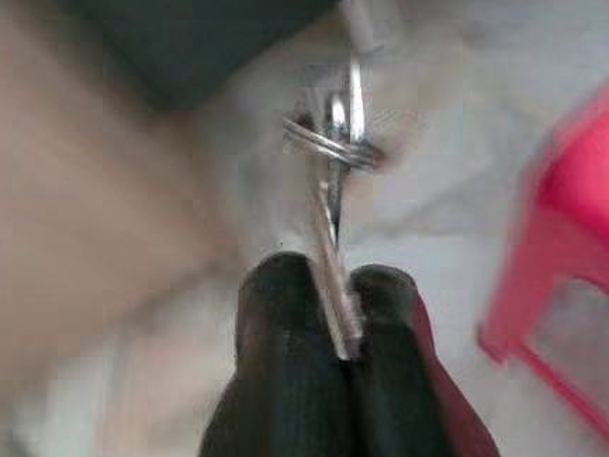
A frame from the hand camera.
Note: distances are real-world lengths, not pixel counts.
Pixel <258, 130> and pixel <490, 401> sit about 57 centimetres from each other.
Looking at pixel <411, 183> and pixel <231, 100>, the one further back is pixel <231, 100>.
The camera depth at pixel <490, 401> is 69 centimetres.
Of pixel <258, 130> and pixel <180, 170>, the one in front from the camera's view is pixel <180, 170>.
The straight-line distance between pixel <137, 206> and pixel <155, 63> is 19 centimetres.
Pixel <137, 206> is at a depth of 66 centimetres.
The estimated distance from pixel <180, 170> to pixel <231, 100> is 26 centimetres.
